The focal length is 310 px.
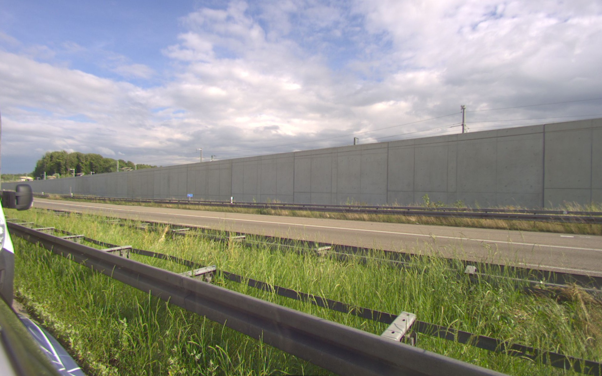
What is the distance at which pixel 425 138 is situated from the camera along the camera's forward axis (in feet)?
77.3

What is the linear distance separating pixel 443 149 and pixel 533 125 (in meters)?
5.33

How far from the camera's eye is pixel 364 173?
26707 mm

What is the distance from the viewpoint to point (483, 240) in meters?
10.8

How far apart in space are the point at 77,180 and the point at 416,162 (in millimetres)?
80848

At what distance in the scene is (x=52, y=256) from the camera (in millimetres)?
5339

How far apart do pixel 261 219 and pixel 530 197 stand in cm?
1702

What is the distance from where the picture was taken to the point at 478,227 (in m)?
15.5

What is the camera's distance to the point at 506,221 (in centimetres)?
1512

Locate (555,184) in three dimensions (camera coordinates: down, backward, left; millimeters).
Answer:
(-131, -18664, -15477)

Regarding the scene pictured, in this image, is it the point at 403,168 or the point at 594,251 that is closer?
the point at 594,251

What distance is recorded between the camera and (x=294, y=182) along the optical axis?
104 ft

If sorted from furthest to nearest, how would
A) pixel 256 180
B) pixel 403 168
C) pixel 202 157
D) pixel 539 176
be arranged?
1. pixel 202 157
2. pixel 256 180
3. pixel 403 168
4. pixel 539 176

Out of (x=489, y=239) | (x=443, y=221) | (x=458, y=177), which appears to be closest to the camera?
(x=489, y=239)

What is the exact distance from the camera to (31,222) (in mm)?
7963

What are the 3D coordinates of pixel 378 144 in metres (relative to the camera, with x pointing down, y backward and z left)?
(-3.42, -25.95, -6.83)

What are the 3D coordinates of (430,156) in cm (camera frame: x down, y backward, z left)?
(-219, -2333, -997)

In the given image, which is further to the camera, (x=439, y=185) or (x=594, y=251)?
(x=439, y=185)

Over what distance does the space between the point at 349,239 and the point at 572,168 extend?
16.2 meters

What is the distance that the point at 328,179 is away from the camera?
29.1m

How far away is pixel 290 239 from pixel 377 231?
186 inches

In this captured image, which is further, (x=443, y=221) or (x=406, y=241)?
(x=443, y=221)

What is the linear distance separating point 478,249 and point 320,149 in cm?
2137
